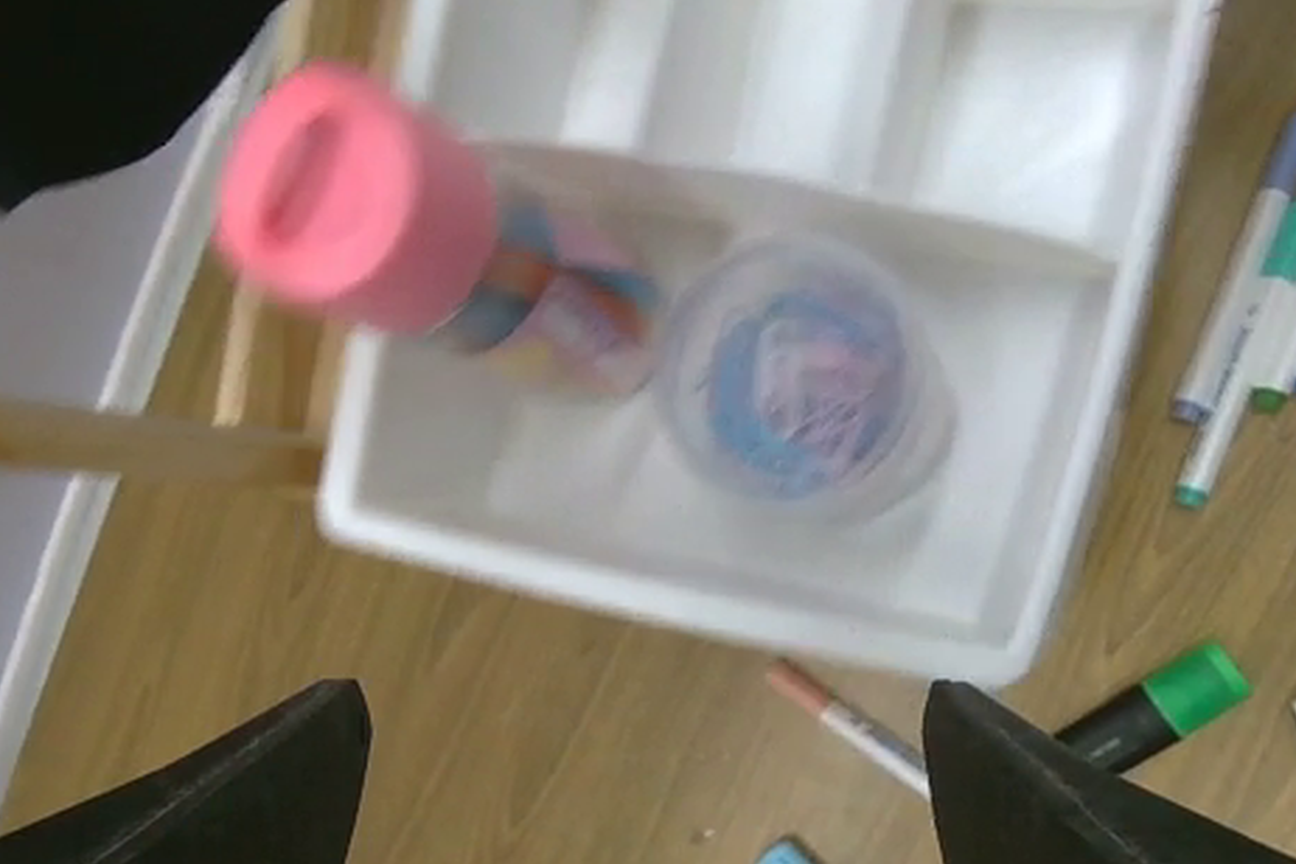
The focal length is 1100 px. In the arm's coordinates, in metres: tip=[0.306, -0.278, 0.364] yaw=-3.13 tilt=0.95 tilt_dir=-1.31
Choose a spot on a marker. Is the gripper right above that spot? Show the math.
Marker: at (1196, 396)
Going straight down, the gripper lands at: (815, 660)
Error right in the picture ≈ 0.100 m
Error up in the picture ≈ 0.092 m
Picture right, in the arm's axes = (cos(yaw), sin(yaw)) = (cos(-3.13), sin(-3.13)) = (-1.000, -0.012)
Picture up, in the arm's axes = (-sin(yaw), cos(yaw)) = (0.012, -1.000)
Move = error right × picture right + error up × picture up = 0.100 × (-1.000, -0.012) + 0.092 × (0.012, -1.000) = (-0.099, -0.093) m
Target = tip + move = (0.306, -0.278) + (-0.099, -0.093) = (0.207, -0.371) m
Length of the move = √((-0.099)² + (-0.093)²) = 0.136 m
Lined up (within 0.02 m)? 0.136 ≥ 0.02, so no
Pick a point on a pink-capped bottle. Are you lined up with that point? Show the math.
Pink-capped bottle: at (360, 211)
Going straight down, the gripper lands at: (815, 660)
Error right in the picture ≈ -0.060 m
Error up in the picture ≈ 0.081 m
Picture right, in the arm's axes = (cos(yaw), sin(yaw)) = (cos(-3.13), sin(-3.13)) = (-1.000, -0.012)
Picture up, in the arm's axes = (-sin(yaw), cos(yaw)) = (0.012, -1.000)
Move = error right × picture right + error up × picture up = -0.060 × (-1.000, -0.012) + 0.081 × (0.012, -1.000) = (0.061, -0.080) m
Target = tip + move = (0.306, -0.278) + (0.061, -0.080) = (0.367, -0.358) m
Length of the move = √(0.061² + (-0.080)²) = 0.101 m
Lined up (within 0.02 m)? 0.101 ≥ 0.02, so no
